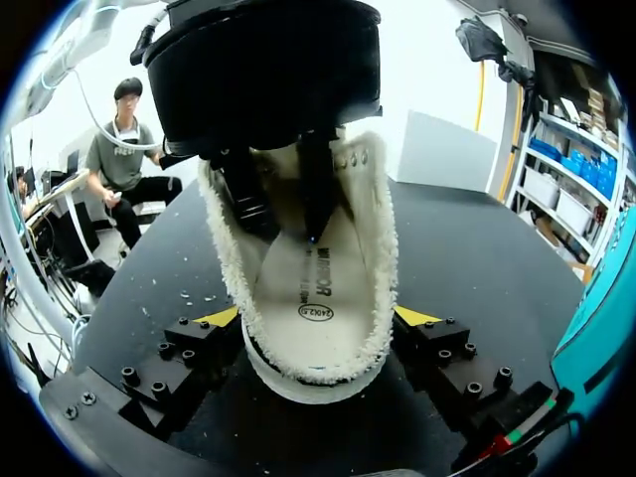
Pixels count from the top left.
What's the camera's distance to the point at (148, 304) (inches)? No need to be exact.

~4 inches

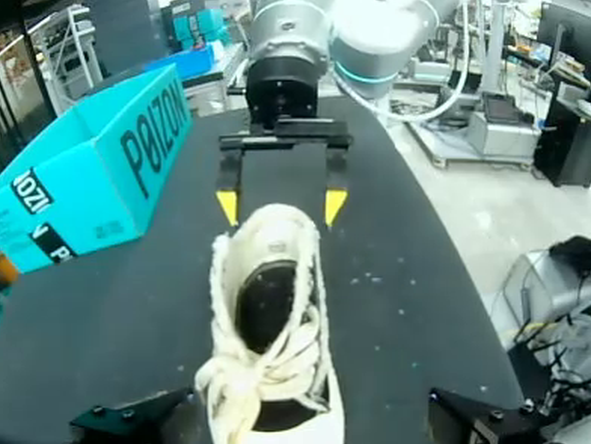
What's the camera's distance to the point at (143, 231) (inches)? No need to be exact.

~16 inches

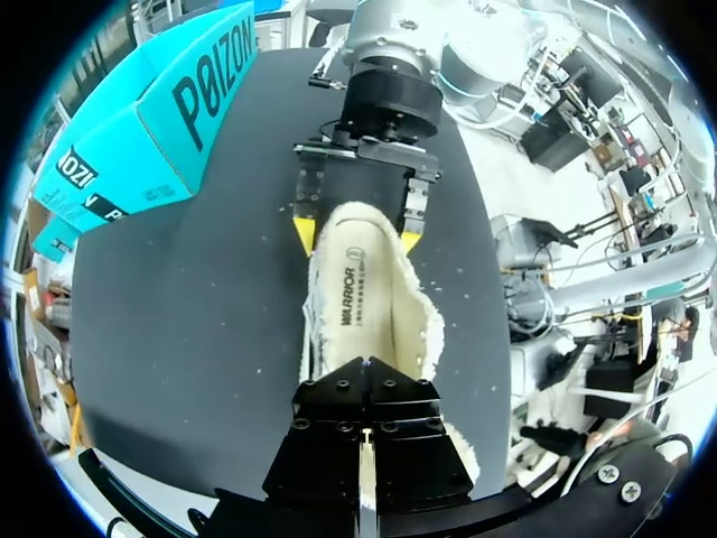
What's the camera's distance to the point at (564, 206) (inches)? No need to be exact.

~62 inches

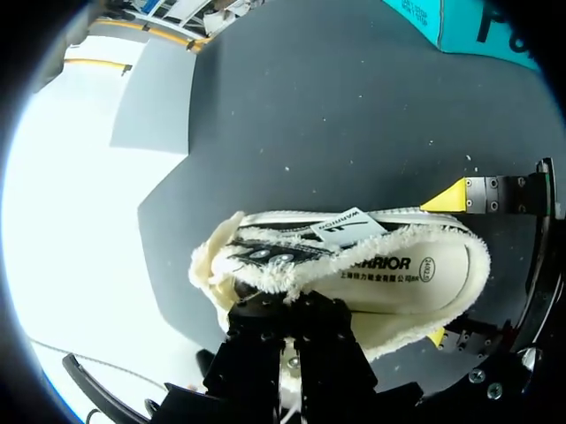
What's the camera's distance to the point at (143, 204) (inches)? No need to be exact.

~16 inches

